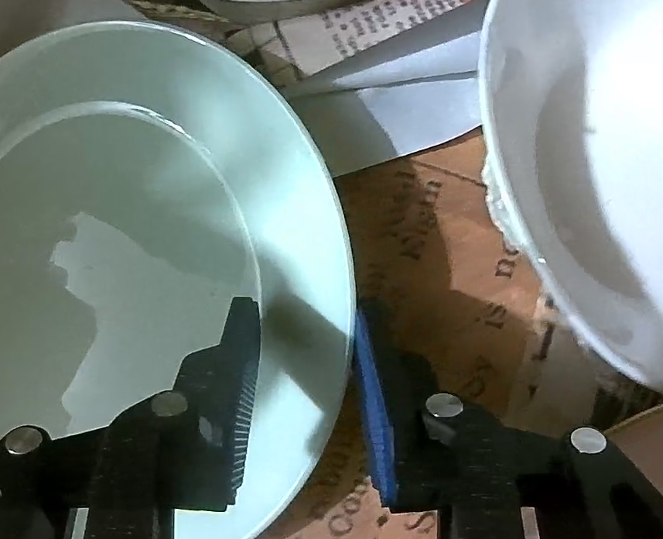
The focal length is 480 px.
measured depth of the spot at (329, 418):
0.12 meters.
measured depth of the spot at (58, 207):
0.15 meters.
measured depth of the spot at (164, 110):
0.14 meters.
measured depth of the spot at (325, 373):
0.12 meters.
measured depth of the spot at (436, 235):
0.15 meters.
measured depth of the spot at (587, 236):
0.14 meters.
